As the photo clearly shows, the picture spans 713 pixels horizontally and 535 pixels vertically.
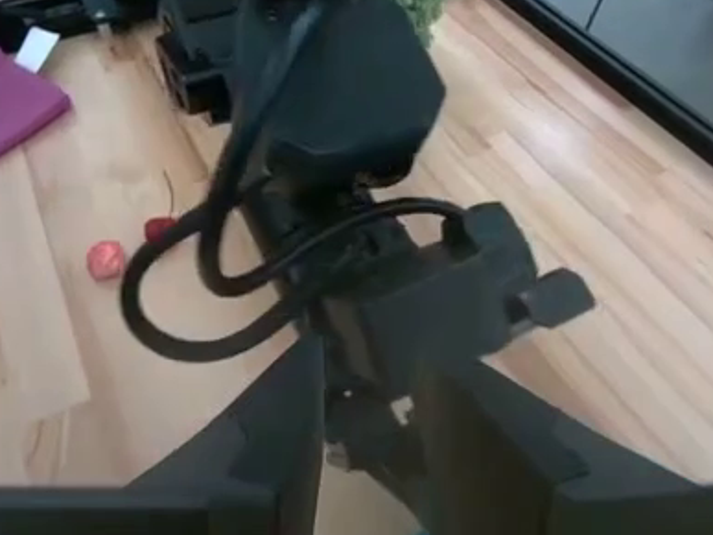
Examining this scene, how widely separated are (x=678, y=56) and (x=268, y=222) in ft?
7.510

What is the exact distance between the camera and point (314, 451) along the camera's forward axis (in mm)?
81

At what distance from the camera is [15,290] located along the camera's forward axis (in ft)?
1.378

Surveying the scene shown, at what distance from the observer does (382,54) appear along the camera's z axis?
0.184 metres

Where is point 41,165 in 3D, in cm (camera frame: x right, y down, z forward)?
(-27.0, -8.7, 49.5)

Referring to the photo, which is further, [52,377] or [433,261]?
[52,377]

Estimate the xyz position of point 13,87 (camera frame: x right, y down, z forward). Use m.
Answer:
(-0.316, -0.165, 0.529)

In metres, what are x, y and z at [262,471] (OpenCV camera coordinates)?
(-0.010, 0.020, 0.060)

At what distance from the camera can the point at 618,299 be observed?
44.3 cm

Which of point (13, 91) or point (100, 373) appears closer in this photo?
point (100, 373)

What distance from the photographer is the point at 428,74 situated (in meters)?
0.187

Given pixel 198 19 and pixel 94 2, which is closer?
pixel 198 19

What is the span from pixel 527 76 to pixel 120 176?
0.397 m

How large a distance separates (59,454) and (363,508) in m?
0.185

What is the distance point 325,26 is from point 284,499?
0.156 m

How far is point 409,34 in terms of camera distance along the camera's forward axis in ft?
0.616

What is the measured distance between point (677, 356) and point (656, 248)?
3.77 inches

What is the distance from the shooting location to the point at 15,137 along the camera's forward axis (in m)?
0.501

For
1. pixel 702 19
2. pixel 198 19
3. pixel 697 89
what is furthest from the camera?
pixel 702 19

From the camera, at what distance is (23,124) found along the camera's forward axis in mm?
507

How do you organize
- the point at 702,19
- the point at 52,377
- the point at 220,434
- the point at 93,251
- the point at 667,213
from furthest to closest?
the point at 702,19 → the point at 667,213 → the point at 93,251 → the point at 52,377 → the point at 220,434

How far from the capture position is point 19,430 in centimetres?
36.1
